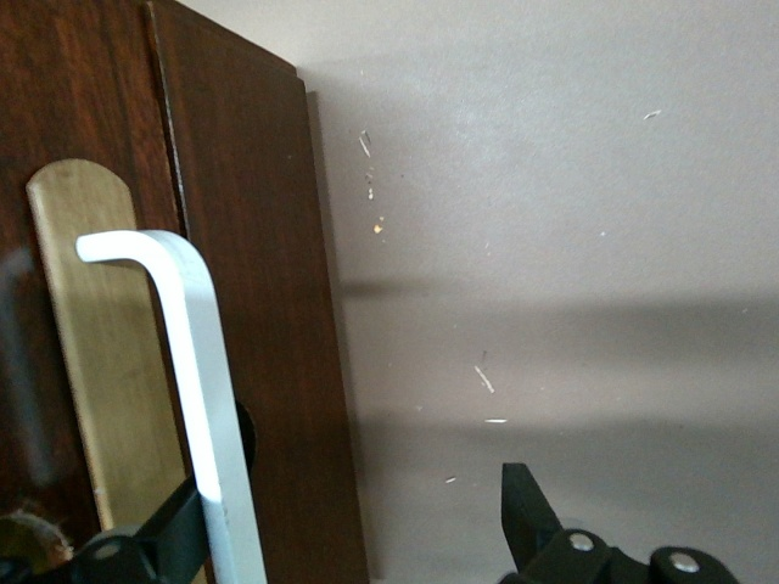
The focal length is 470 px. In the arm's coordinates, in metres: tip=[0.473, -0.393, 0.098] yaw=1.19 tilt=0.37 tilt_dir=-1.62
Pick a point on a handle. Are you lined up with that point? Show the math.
Handle: pixel (208, 403)
Going straight down, the gripper lands at: (440, 372)
Gap right in the picture ≈ -0.026 m
Gap up in the picture ≈ 0.041 m (measured parallel to the ground, though from here the point appears below the landing spot)
Picture right, in the arm's axes = (cos(yaw), sin(yaw)) = (cos(1.19), sin(1.19)) = (0.372, 0.928)
Picture up, in the arm's axes = (-sin(yaw), cos(yaw)) = (-0.928, 0.372)
Move = gap right * picture right + gap up * picture up = -0.026 * (0.372, 0.928) + 0.041 * (-0.928, 0.372) = (-0.048, -0.009) m
Goal = tip + move = (0.473, -0.393) + (-0.048, -0.009) = (0.425, -0.402) m
Length of the move = sqrt((-0.048)^2 + (-0.009)^2) = 0.049 m
Lined up (within 0.02 m)? 0.049 >= 0.02, so no
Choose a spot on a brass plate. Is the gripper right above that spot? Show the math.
Brass plate: pixel (111, 366)
Going straight down, the gripper lands at: (440, 372)
Gap right in the picture ≈ -0.061 m
Gap up in the picture ≈ 0.048 m
Picture right, in the arm's axes = (cos(yaw), sin(yaw)) = (cos(1.19), sin(1.19)) = (0.372, 0.928)
Picture up, in the arm's axes = (-sin(yaw), cos(yaw)) = (-0.928, 0.372)
Move = gap right * picture right + gap up * picture up = -0.061 * (0.372, 0.928) + 0.048 * (-0.928, 0.372) = (-0.067, -0.039) m
Goal = tip + move = (0.473, -0.393) + (-0.067, -0.039) = (0.406, -0.432) m
Length of the move = sqrt((-0.067)^2 + (-0.039)^2) = 0.078 m
Lined up (within 0.02 m)? 0.078 >= 0.02, so no
